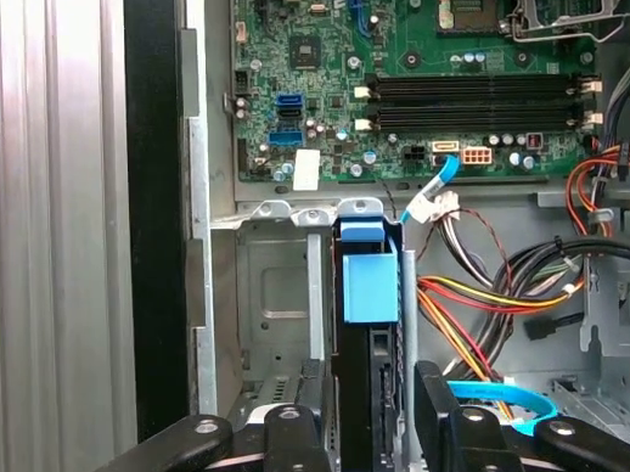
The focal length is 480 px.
Of the processor chip located at 467,1 and the small square chip located at 305,48, the more compact one in real life is the small square chip.
In this photo, the way the small square chip located at 305,48 must go, left or right, to reach the processor chip located at 467,1 is right.
The position of the motherboard located at 392,50, relative to the small square chip located at 305,48 in the camera's left/right, up/down and forward/back directions, is 2 inches to the right, 0 inches down and 0 inches forward.
